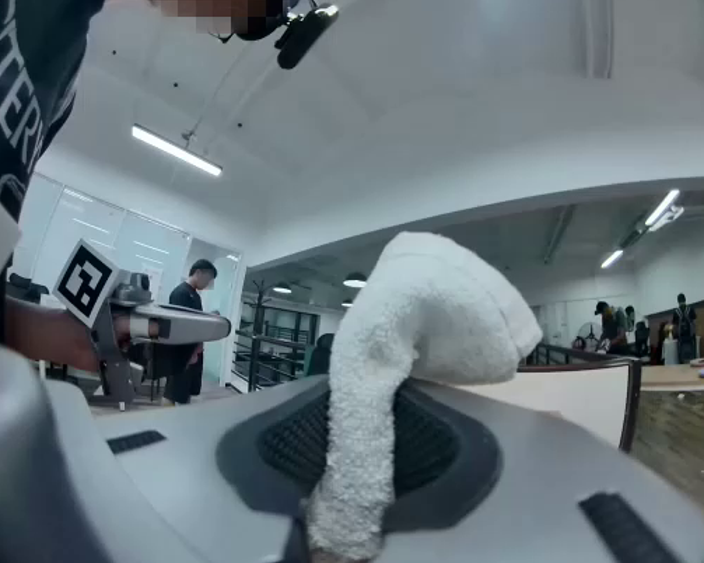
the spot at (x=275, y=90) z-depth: 200.3 cm
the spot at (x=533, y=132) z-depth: 119.6 cm
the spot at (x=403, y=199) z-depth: 191.9 cm
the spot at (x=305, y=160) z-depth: 316.0 cm
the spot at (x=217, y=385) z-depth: 310.8 cm
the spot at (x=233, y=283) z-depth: 347.6 cm
